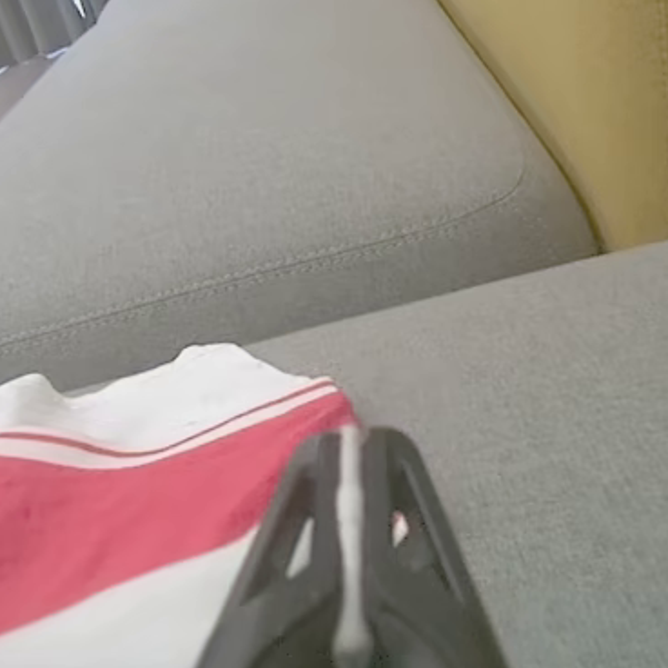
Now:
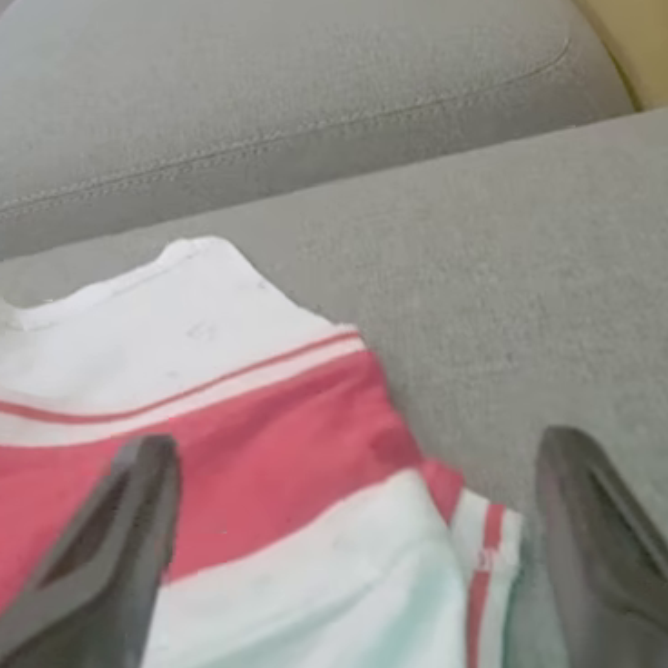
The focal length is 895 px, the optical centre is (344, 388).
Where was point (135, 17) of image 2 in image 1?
[111, 152]
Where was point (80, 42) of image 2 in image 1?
[59, 178]
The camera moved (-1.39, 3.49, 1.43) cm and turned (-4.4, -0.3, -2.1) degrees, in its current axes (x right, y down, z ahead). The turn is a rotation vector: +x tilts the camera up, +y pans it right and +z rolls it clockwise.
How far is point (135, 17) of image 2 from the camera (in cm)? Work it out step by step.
Match in image 1: (111, 152)
Lens distortion: small
With the camera's turn undone = (111, 152) rotated by (4.4, 0.3, 2.1) degrees = (121, 69)
Disparity in y = 69 − 17 = 52 px
Pixels from centre = 69 − 388 = -319 px
Depth = (focal length × move down − pixels from centre × move ahead) ÷ disparity = (895 × 3.49 − (-319) × 1.43) ÷ 52 = (3123.55 − (-456.17)) ÷ 52 = 3579.72 ÷ 52 = 68.8 cm
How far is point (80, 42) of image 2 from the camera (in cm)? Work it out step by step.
Match in image 1: (59, 178)
Lens distortion: small
With the camera's turn undone = (59, 178) rotated by (4.4, 0.3, 2.1) degrees = (67, 94)
Disparity in y = 94 − 42 = 52 px
Pixels from centre = 94 − 388 = -294 px
Depth = (focal length × move down − pixels from centre × move ahead) ÷ disparity = (895 × 3.49 − (-294) × 1.43) ÷ 52 = (3123.55 − (-420.42)) ÷ 52 = 3543.97 ÷ 52 = 68.2 cm
